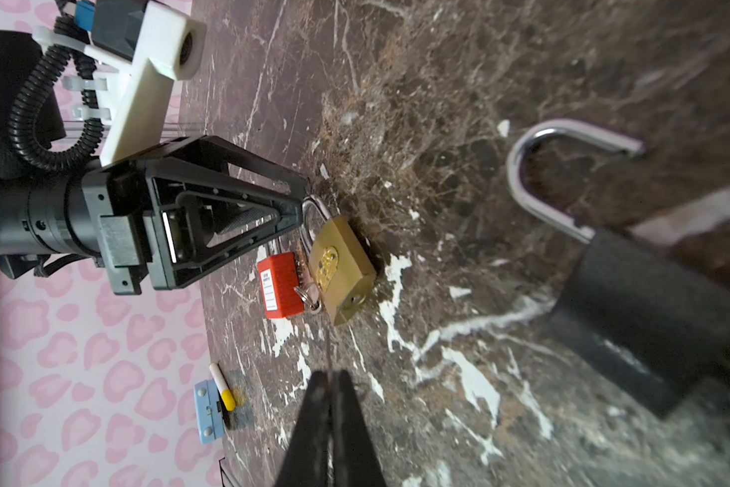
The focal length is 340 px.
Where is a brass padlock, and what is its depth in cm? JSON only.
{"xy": [339, 264], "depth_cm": 18.0}
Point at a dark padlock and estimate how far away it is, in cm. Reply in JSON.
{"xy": [651, 323], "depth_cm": 7.3}
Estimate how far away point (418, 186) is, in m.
0.146
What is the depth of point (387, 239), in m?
0.168
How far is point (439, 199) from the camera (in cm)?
13.7
